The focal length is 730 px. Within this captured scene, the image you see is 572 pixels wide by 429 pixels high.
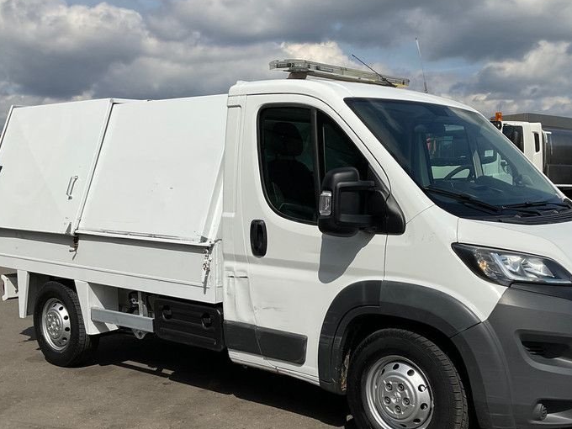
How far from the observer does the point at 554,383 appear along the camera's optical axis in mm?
3799

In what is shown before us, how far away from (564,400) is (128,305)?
3.97 m

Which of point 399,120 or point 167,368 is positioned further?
point 167,368

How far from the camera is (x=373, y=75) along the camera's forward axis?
6.09 metres

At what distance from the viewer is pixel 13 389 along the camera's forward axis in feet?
20.9

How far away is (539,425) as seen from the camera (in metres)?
3.88

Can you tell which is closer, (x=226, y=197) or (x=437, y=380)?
(x=437, y=380)

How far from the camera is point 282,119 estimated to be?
496 cm

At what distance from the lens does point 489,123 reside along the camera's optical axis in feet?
18.3

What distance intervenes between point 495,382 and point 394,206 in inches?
45.6

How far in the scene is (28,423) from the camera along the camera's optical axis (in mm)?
5442

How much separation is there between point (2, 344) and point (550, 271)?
20.7 ft

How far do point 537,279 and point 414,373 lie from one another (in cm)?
92

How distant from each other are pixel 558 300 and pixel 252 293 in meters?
2.11

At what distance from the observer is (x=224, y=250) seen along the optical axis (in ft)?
17.2

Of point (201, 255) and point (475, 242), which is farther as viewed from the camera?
point (201, 255)

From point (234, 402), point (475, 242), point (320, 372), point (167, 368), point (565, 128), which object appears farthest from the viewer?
point (565, 128)

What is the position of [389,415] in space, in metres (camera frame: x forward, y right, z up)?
(4.38, 0.63, -1.23)

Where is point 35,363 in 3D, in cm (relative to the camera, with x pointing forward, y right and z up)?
(723, -242, -145)

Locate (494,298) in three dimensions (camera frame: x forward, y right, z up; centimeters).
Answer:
(386, 112, -45)

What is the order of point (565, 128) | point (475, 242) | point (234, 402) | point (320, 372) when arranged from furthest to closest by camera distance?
point (565, 128)
point (234, 402)
point (320, 372)
point (475, 242)

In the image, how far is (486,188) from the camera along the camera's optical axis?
4579 mm

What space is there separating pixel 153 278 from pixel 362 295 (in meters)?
2.05
